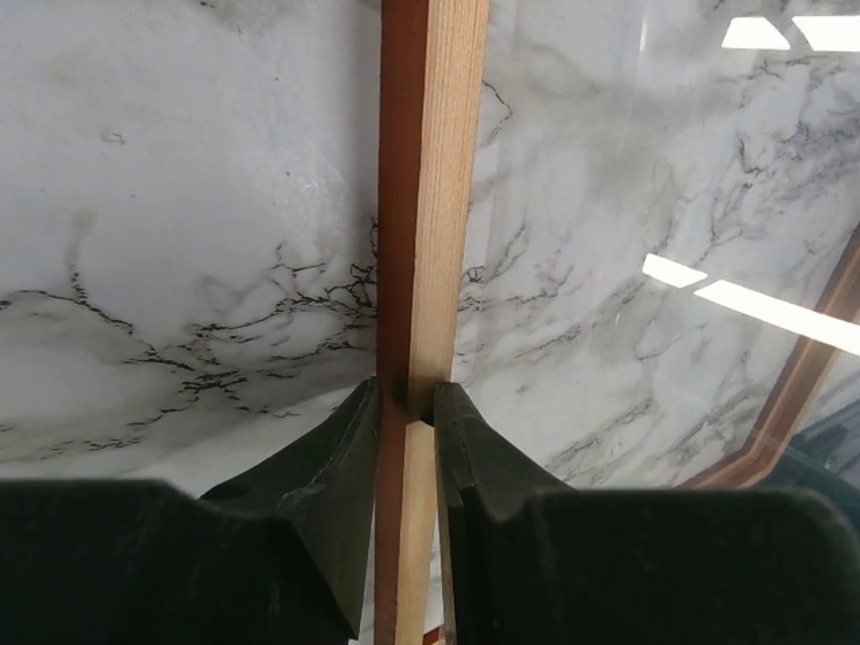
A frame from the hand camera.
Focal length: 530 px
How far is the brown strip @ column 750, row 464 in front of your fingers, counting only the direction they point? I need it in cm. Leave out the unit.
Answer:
10.5
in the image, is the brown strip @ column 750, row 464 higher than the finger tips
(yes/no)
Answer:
No
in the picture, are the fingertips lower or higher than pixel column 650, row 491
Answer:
Higher
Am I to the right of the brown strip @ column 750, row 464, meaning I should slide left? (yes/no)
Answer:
No
